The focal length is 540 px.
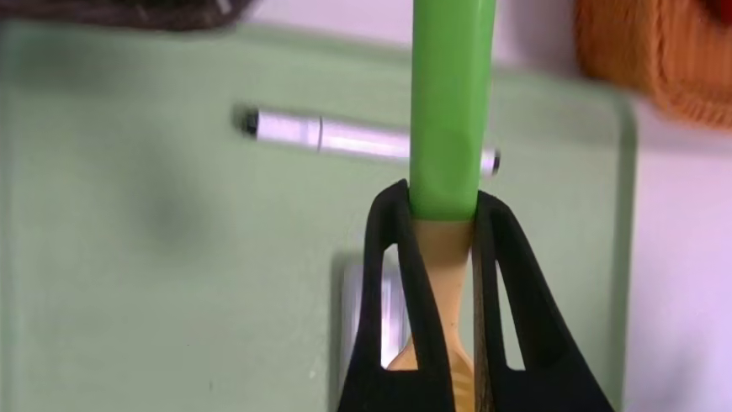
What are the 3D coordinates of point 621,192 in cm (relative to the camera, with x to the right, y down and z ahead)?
(19.1, -1.0, 39.4)

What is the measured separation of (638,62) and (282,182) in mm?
209

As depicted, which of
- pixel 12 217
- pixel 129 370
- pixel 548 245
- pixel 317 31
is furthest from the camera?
pixel 548 245

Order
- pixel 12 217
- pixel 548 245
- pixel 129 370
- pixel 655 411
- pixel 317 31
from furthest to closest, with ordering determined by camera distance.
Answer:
pixel 655 411, pixel 548 245, pixel 317 31, pixel 129 370, pixel 12 217

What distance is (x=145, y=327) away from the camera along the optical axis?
263mm

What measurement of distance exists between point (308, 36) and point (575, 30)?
198 mm

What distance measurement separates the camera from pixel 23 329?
24.3cm

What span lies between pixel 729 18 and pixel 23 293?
0.491 metres

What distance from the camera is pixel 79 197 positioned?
25.1 cm

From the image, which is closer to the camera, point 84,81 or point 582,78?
point 84,81

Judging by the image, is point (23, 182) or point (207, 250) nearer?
point (23, 182)

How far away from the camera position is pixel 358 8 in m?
0.308

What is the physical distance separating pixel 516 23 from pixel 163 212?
0.248 metres

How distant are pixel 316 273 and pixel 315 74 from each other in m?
0.107

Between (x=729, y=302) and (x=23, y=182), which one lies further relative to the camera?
(x=729, y=302)

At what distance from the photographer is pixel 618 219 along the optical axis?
15.52 inches

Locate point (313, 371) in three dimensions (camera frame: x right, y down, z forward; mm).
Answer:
(-28, 91, 298)

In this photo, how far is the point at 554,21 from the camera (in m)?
0.369

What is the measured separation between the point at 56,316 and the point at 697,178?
0.463 metres

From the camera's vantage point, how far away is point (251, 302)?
0.284 metres

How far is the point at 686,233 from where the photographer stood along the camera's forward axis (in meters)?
0.432

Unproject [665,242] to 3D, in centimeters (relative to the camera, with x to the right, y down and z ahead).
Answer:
(24.2, 2.9, 42.2)

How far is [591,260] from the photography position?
386mm
